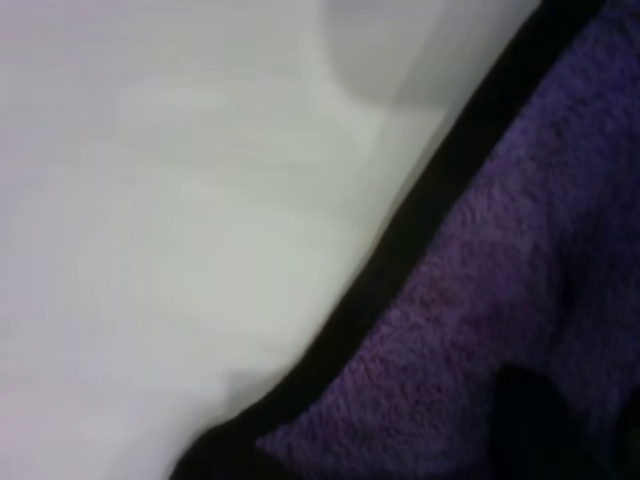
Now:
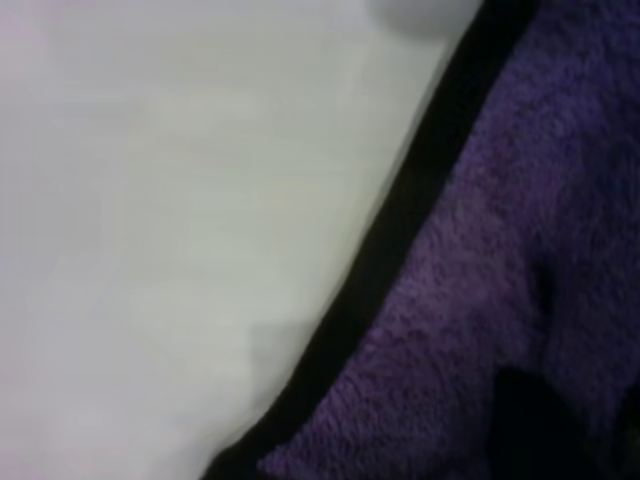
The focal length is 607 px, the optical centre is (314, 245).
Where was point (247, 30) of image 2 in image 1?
out of view
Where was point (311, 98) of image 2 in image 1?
out of view
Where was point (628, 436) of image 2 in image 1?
on the gripper
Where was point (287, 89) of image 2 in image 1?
out of view
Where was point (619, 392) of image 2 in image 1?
on the gripper
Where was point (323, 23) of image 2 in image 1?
out of view
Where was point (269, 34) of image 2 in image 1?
out of view
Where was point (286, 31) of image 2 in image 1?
out of view
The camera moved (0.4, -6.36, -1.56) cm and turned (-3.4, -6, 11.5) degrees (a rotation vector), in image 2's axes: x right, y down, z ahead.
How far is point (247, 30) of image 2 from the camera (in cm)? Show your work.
Same point in image 1: out of view, so can't triangulate
Estimated depth ≈ 10.6 cm
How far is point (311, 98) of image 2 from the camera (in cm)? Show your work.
Same point in image 1: out of view, so can't triangulate
Estimated depth ≈ 10.8 cm
